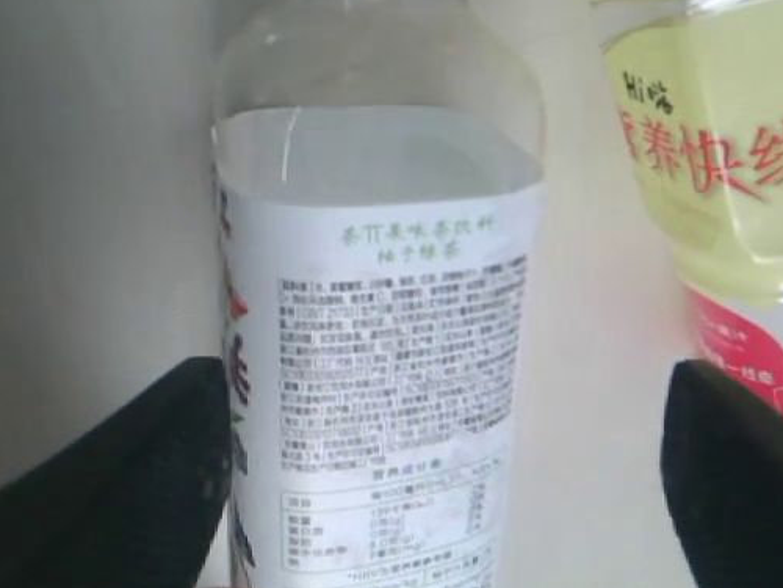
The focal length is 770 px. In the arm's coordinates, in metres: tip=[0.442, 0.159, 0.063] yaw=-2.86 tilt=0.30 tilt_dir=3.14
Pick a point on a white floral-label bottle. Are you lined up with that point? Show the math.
White floral-label bottle: at (378, 326)
Going straight down, the gripper lands at: (409, 334)
Gap right in the picture ≈ -0.005 m
Gap up in the picture ≈ 0.003 m
Picture right, in the arm's axes = (cos(yaw), sin(yaw)) = (cos(-2.86), sin(-2.86)) = (-0.961, -0.278)
Picture up, in the arm's axes = (-sin(yaw), cos(yaw)) = (0.278, -0.961)
Move = gap right × picture right + gap up × picture up = -0.005 × (-0.961, -0.278) + 0.003 × (0.278, -0.961) = (0.006, -0.001) m
New position = tip + move = (0.442, 0.159) + (0.006, -0.001) = (0.448, 0.158) m
Length of the move = √(0.006² + (-0.001)²) = 0.006 m
Lined up (within 0.02 m)? 0.006 < 0.02, so yes
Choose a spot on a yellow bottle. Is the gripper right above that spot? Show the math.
Yellow bottle: at (761, 168)
Going straight down, the gripper lands at: (409, 334)
Gap right in the picture ≈ 0.077 m
Gap up in the picture ≈ 0.020 m
Picture right, in the arm's axes = (cos(yaw), sin(yaw)) = (cos(-2.86), sin(-2.86)) = (-0.961, -0.278)
Picture up, in the arm's axes = (-sin(yaw), cos(yaw)) = (0.278, -0.961)
Move = gap right × picture right + gap up × picture up = 0.077 × (-0.961, -0.278) + 0.020 × (0.278, -0.961) = (-0.068, -0.041) m
New position = tip + move = (0.442, 0.159) + (-0.068, -0.041) = (0.374, 0.118) m
Length of the move = √((-0.068)² + (-0.041)²) = 0.079 m
Lined up (within 0.02 m)? 0.079 ≥ 0.02, so no
